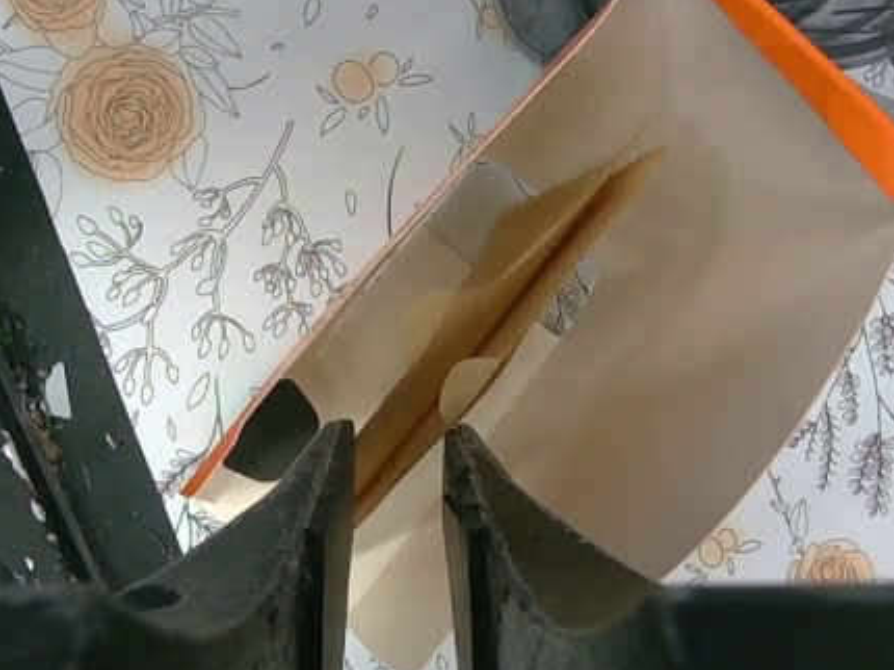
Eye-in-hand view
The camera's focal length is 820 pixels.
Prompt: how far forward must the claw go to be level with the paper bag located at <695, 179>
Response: approximately 0.022 m

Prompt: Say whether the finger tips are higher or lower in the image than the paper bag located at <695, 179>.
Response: lower

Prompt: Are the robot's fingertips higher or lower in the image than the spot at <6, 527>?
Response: higher

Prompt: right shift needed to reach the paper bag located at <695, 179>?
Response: yes

